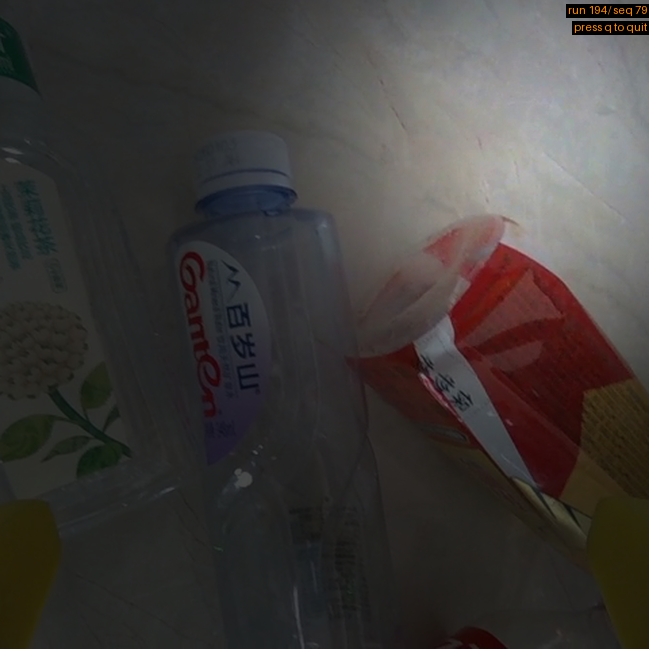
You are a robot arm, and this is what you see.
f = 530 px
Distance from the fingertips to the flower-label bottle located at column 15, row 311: 8 cm.
